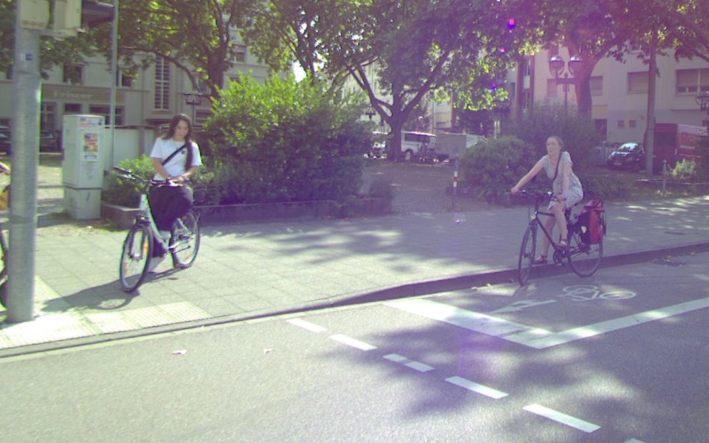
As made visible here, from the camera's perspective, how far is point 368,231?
36.7 ft

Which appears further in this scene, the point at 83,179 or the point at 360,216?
the point at 360,216

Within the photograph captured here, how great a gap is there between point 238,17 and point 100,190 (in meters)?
44.5

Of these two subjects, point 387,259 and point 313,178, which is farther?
point 313,178

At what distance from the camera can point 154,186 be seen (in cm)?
808

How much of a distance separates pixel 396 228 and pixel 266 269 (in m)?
3.61

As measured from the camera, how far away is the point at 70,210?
11756 millimetres

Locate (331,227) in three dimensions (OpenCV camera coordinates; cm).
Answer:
(-33, 9, 1153)

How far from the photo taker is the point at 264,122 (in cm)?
1235

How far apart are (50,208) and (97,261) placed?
5.13m

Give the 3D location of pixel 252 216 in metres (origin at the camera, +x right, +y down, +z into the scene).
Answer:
(-1.61, -0.09, 11.96)

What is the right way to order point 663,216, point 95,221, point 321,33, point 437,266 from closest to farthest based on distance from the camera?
point 437,266
point 95,221
point 663,216
point 321,33

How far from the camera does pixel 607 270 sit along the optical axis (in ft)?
29.5

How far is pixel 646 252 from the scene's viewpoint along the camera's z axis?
1001cm

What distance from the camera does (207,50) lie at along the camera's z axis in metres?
45.7

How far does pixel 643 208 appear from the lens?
50.8 feet

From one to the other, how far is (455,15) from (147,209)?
1178 inches

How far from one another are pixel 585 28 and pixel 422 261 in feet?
48.5

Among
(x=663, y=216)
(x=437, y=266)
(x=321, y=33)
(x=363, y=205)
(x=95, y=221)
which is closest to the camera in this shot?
(x=437, y=266)

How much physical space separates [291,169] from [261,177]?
2.05 ft

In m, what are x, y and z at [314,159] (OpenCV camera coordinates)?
(-0.66, -1.03, 12.44)

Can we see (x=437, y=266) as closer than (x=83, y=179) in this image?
Yes

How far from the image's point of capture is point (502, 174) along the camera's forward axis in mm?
16121
